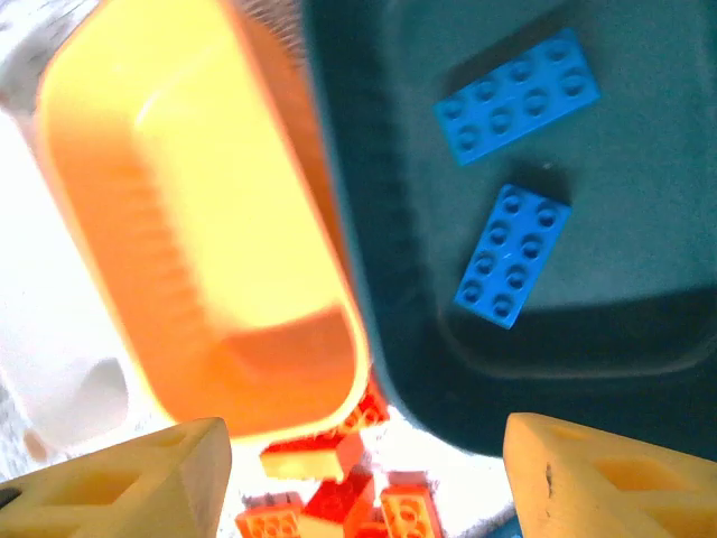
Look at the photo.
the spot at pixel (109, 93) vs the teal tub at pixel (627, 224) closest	The teal tub at pixel (627, 224)
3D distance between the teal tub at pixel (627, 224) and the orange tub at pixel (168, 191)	28.0 cm
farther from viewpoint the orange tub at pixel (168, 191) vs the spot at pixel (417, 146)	The orange tub at pixel (168, 191)
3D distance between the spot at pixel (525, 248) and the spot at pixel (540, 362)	6.6 cm
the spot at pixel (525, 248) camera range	20.4 cm
